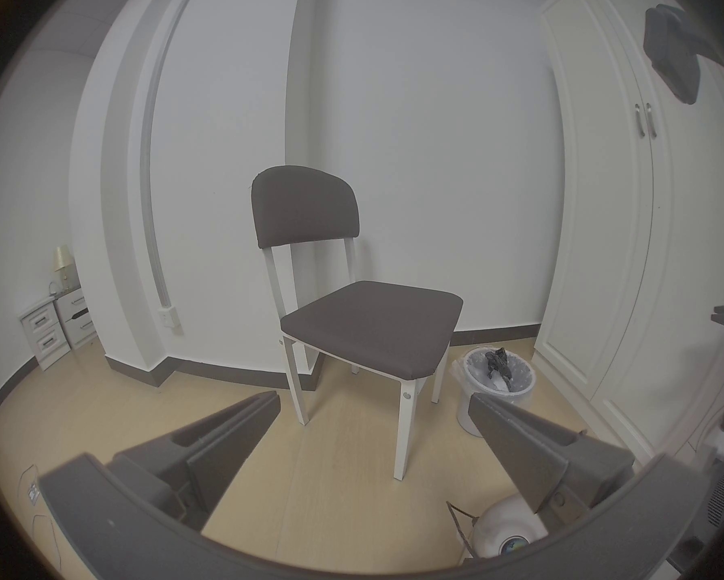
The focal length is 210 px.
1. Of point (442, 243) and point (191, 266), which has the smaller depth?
Looks like point (191, 266).
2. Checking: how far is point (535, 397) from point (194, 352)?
~60.0 in
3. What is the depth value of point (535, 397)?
It's about 25.3 in away.
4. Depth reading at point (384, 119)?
Maybe 28.1 in.
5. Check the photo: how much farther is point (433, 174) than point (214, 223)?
7.2 in.
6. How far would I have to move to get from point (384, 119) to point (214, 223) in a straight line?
29.9 in or so.
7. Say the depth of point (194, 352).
I'd estimate 31.5 in.
